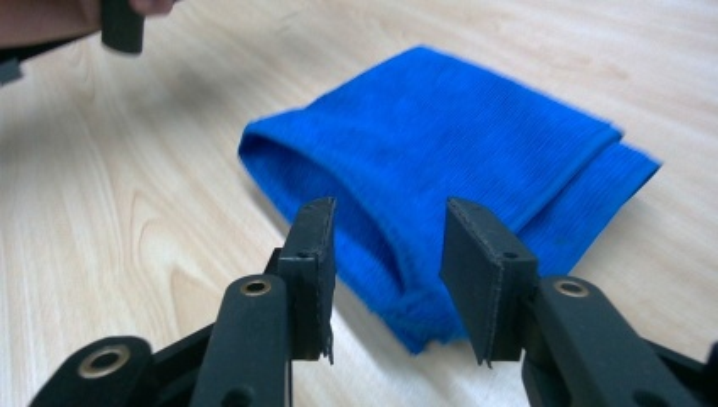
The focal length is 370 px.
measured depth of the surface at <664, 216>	16.7 centimetres
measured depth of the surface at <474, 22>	29.9 centimetres
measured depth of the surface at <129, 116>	28.1 centimetres
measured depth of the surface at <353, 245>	16.8 centimetres
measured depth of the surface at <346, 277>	15.9 centimetres
